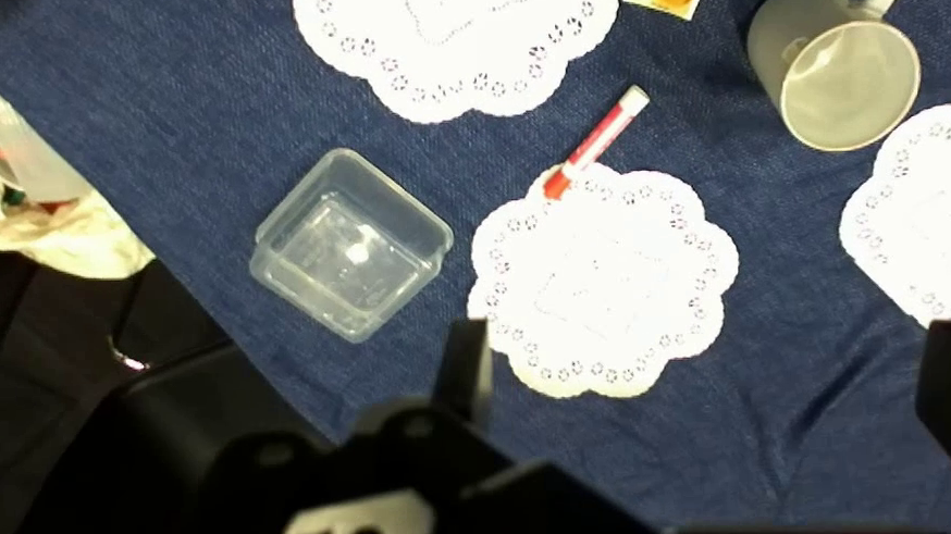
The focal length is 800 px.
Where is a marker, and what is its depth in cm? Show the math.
Pixel: (592, 143)
Opposite edges: (544, 198), (643, 91)
Span in pixels = sqrt((643 - 544)^2 + (198 - 91)^2) = 146 px
Actual span: about 12.0 cm
Depth = focal length * actual span / span in pixels = 800 * 12.0 / 146 = 65.8 cm
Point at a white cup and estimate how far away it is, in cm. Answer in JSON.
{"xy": [793, 35], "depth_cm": 53.5}
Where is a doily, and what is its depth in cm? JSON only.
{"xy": [603, 288], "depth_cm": 73.9}
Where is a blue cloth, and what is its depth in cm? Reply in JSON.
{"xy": [787, 212], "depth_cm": 71.9}
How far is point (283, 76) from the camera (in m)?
0.62
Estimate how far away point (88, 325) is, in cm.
159.3
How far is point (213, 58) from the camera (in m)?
0.61
